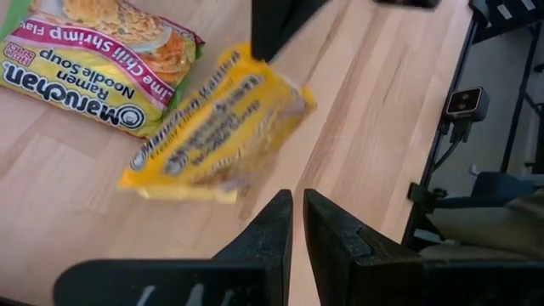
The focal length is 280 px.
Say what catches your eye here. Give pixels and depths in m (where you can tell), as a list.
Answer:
- green-edged lime chili shrimp packet [92, 62]: 0.208 m
- yellow Maruchan noodle packet [219, 128]

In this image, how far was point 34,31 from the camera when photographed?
0.645 ft

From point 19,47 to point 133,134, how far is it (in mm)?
94

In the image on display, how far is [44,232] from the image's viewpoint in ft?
0.702

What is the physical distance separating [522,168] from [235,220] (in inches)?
97.75

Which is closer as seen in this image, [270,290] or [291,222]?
[270,290]

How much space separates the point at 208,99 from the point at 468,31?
0.519 metres

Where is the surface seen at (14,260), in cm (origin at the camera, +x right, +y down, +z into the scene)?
(-19.6, 7.9, 20.6)

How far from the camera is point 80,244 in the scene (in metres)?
0.223

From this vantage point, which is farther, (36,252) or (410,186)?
(410,186)

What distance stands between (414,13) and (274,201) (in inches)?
17.86

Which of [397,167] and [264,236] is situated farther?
[397,167]

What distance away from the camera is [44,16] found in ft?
0.660

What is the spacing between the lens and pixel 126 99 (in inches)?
8.59

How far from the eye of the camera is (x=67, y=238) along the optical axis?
22.0cm

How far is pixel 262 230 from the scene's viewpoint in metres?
0.070

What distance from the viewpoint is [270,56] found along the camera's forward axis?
158 millimetres

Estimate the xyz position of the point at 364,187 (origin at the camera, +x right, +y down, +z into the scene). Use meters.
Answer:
(0.116, 0.041, 0.354)
